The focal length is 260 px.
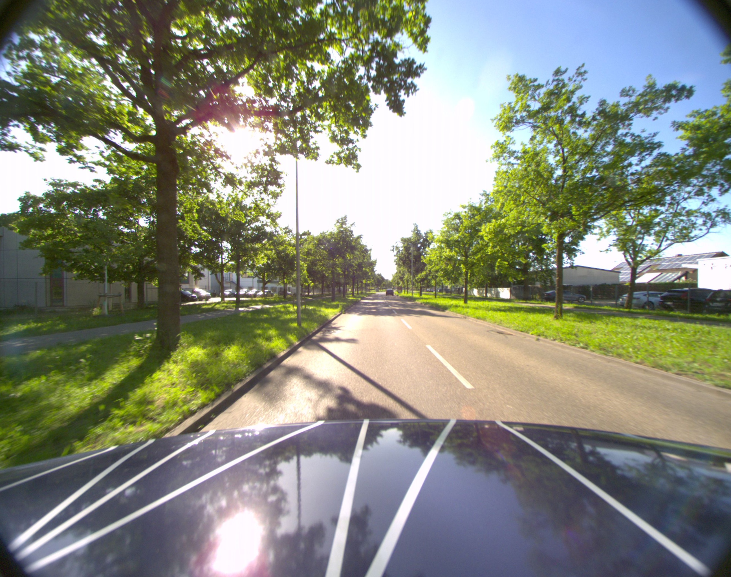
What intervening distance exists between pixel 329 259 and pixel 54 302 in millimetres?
23711

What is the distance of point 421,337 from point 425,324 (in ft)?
10.9

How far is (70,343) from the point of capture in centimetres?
735

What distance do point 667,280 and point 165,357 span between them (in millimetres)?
56640

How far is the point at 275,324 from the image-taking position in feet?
36.8

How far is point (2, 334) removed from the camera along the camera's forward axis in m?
8.51

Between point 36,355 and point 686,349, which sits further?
point 686,349

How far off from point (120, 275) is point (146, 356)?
14.8 m

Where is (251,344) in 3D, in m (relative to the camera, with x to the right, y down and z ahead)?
(-3.23, 1.48, 7.21)

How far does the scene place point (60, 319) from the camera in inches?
460

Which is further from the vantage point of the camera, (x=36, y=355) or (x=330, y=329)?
(x=330, y=329)

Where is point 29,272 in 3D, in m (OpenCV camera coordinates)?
(-28.39, -1.59, 21.58)

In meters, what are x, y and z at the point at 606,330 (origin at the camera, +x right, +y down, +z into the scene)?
(8.19, 1.33, 8.78)

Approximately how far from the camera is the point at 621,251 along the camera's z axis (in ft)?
27.0

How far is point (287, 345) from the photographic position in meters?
7.14

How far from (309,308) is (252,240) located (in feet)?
25.5

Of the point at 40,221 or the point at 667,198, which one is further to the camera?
the point at 40,221

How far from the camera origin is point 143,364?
202 inches

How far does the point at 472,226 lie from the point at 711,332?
13936 mm

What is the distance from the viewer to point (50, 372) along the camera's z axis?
15.2ft

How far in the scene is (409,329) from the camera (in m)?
10.3

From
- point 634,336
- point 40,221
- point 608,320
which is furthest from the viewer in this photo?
point 40,221

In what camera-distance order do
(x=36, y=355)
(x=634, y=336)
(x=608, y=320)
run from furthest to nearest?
(x=608, y=320) → (x=634, y=336) → (x=36, y=355)
